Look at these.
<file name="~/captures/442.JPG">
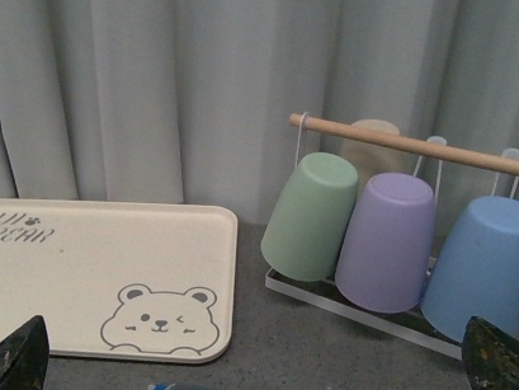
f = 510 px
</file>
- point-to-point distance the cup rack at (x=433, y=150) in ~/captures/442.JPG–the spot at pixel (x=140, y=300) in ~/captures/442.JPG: 33.0cm
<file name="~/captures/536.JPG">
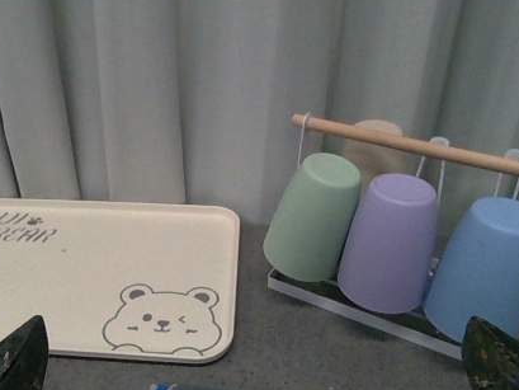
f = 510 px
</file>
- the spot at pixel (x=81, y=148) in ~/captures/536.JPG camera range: 65.3cm
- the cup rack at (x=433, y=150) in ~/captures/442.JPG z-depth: 50.2cm
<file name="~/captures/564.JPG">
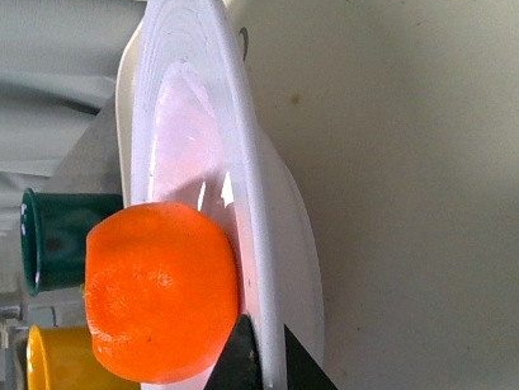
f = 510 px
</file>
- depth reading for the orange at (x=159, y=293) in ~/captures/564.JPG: 15.6cm
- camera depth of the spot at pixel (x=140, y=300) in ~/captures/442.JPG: 52.5cm
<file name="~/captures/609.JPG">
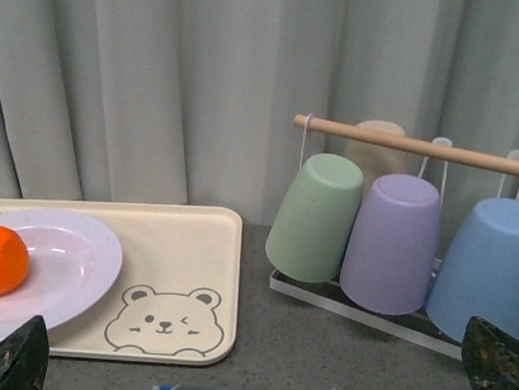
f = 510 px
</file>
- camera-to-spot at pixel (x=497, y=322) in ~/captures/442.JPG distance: 41.6cm
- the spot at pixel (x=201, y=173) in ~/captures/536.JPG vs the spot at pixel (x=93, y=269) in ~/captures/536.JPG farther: The spot at pixel (x=201, y=173) in ~/captures/536.JPG
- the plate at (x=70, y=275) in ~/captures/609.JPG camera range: 55.2cm
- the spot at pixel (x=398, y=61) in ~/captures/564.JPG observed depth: 15.3cm
